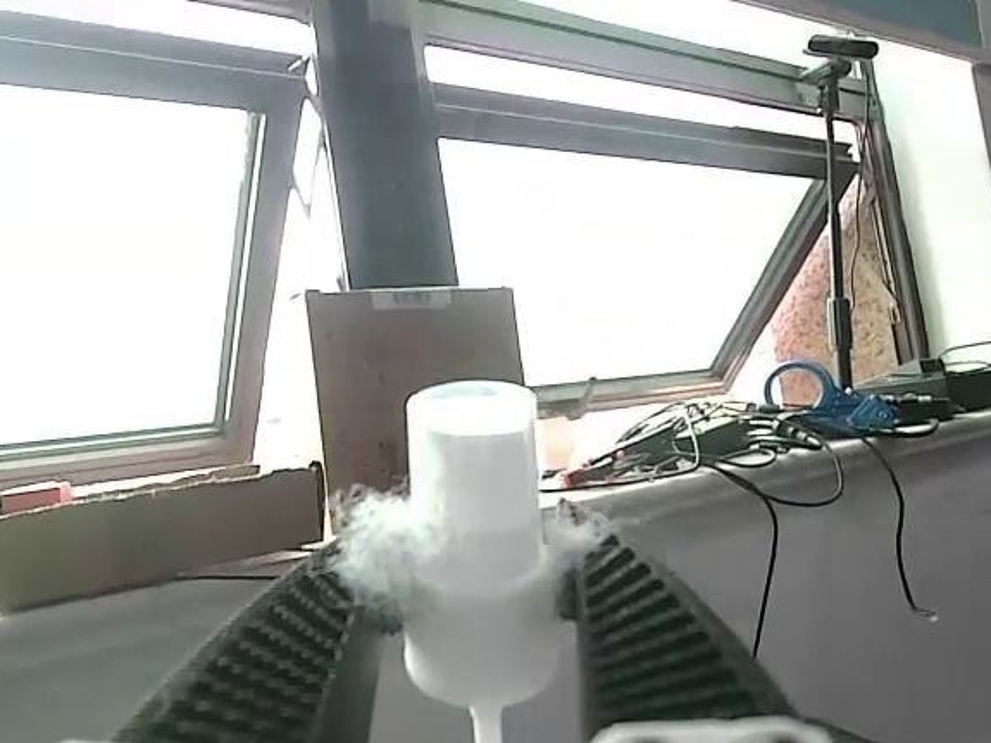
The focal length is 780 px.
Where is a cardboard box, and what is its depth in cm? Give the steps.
Position in the image: (114, 542)
Opposite edges: (143, 487), (161, 580)
Size in pixels = √((161 − 143)² + (580 − 487)²) = 95 px
True size ≈ 5.4 cm
Depth = focal length × true size ÷ size in pixels = 780 × 5.4 ÷ 95 = 44.3 cm
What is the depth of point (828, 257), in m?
1.429
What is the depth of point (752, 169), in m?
1.246
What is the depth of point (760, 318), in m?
1.539
